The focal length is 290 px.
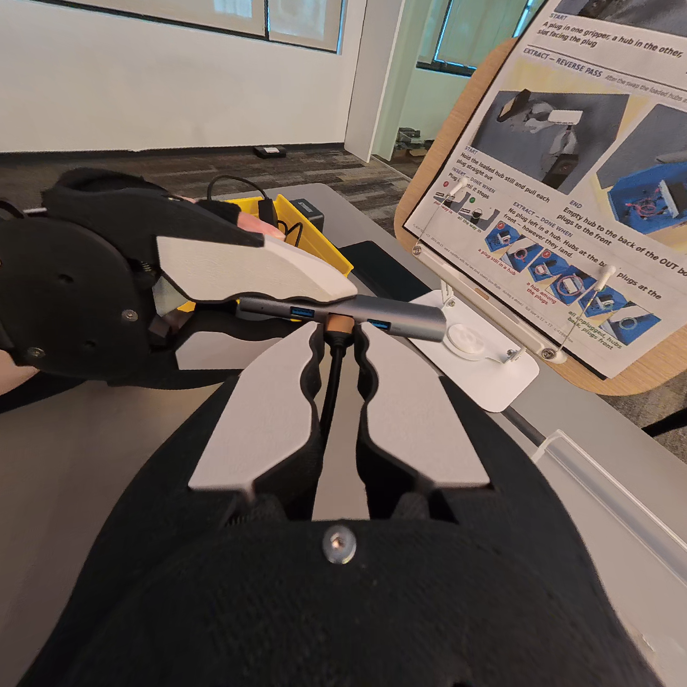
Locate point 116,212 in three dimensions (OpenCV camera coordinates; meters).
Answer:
(-0.082, -0.047, 0.104)

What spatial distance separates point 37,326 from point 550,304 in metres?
0.382

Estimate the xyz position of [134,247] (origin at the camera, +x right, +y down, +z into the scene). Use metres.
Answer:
(-0.081, -0.037, 0.112)

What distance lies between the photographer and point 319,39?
2494 mm

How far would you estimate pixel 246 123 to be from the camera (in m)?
2.515

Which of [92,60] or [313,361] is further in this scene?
[92,60]

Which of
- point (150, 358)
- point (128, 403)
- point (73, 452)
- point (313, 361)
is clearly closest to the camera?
point (313, 361)

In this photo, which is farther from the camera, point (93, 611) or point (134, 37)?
point (134, 37)

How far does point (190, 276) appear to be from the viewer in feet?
0.403

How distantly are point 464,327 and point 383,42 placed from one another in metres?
3.285

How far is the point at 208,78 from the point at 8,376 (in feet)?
9.628

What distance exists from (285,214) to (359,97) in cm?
330.3

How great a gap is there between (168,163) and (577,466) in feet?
9.668

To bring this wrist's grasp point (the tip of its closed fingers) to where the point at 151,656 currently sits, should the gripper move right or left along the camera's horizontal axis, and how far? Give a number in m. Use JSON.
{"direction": "left", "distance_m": 0.024}

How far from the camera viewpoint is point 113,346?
0.128 meters

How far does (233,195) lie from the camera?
63.3 cm

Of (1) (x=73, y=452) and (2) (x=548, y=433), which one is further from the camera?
(2) (x=548, y=433)

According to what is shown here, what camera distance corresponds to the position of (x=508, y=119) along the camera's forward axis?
30.4cm

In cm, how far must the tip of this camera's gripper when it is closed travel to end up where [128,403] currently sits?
30.4

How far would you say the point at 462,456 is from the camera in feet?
0.228

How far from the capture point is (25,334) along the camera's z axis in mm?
116

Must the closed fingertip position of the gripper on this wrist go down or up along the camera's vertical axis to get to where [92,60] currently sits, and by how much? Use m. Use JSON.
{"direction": "up", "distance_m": 1.747}

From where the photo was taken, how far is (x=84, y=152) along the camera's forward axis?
2.069m

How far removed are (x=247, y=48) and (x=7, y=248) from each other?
3113mm

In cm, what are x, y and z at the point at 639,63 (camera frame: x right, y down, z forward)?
(24.8, -23.4, 24.1)

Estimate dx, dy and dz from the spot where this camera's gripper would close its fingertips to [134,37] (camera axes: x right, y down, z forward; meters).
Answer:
(-1.325, -1.932, 1.682)

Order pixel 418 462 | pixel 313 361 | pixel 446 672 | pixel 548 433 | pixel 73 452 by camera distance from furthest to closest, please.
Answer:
pixel 548 433 > pixel 73 452 > pixel 313 361 > pixel 418 462 > pixel 446 672
